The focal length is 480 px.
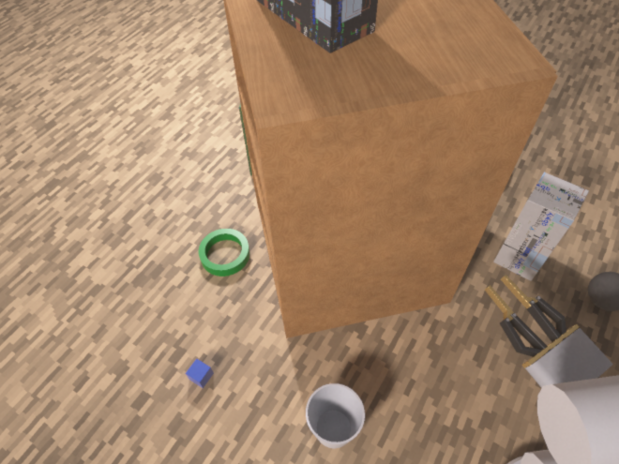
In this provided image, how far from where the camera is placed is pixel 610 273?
2.874ft

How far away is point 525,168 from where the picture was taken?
1.114 meters

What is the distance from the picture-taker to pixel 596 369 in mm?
690

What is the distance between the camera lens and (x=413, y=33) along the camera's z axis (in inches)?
22.02

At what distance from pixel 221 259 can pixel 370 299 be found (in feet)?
1.083

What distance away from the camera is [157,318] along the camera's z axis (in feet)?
2.968

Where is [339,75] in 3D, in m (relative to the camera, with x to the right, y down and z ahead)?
(0.031, -0.168, 0.516)

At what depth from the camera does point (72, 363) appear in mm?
854

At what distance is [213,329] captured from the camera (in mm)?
890

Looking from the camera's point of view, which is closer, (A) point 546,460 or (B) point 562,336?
(A) point 546,460

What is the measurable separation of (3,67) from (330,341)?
1.275 metres

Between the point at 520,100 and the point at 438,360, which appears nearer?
the point at 520,100

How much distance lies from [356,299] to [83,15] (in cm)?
137.4

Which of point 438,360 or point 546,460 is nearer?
point 546,460

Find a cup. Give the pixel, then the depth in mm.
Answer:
(335, 414), 794 mm

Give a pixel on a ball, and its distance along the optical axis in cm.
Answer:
[611, 291], 85.5 cm

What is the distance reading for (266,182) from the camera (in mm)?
532

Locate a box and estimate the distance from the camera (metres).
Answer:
(540, 225), 0.831 metres

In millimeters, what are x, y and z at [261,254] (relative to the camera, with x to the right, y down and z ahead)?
(-100, 47, 986)

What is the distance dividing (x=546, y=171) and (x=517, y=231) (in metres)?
0.319
